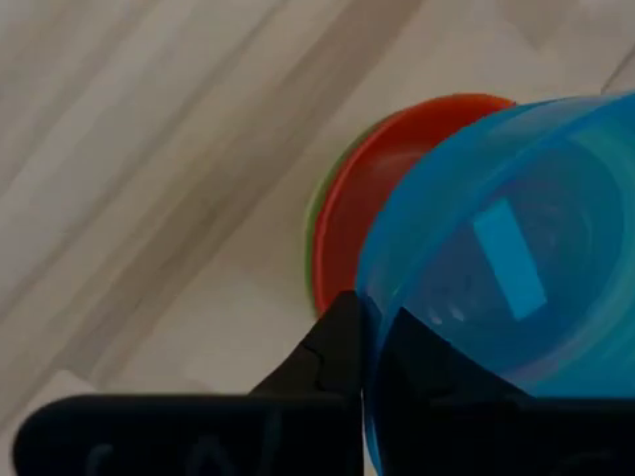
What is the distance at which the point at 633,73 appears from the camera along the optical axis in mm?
256

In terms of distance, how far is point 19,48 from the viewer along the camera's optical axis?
0.168 metres

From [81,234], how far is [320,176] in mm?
105

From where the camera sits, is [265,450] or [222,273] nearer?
[265,450]

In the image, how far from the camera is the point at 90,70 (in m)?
0.174

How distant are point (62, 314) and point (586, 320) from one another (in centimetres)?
19.8

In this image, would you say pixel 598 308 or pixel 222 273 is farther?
pixel 222 273

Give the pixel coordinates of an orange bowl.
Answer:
[357,198]

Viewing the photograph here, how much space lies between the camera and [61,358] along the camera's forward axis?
0.180 meters

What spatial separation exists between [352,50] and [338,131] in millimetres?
38

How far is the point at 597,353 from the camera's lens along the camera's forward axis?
0.135 meters

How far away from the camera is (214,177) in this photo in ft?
0.623

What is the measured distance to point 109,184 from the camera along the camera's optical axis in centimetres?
17.9

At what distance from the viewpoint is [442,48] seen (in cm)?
21.4

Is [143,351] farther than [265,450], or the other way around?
[143,351]

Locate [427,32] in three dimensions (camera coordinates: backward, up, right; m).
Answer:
(-0.211, 0.102, 0.055)

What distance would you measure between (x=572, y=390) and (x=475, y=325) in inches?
1.43

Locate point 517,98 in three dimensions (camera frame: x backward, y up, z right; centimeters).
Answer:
(-22.9, 7.6, 10.9)
